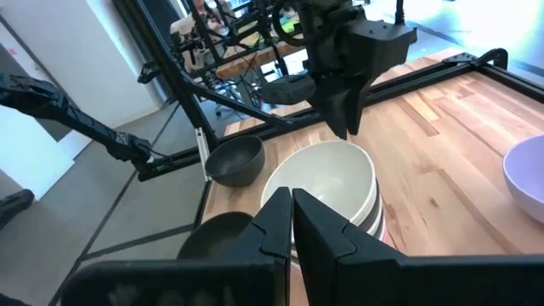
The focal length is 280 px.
For my lab report, what is the width of the black bowl seen at (240, 174)?
Answer: 5.8 inches
Tell me how far it is between the black bowl seen at (240, 174) and the white bowl seen at (329, 169).
Answer: 10.4 inches
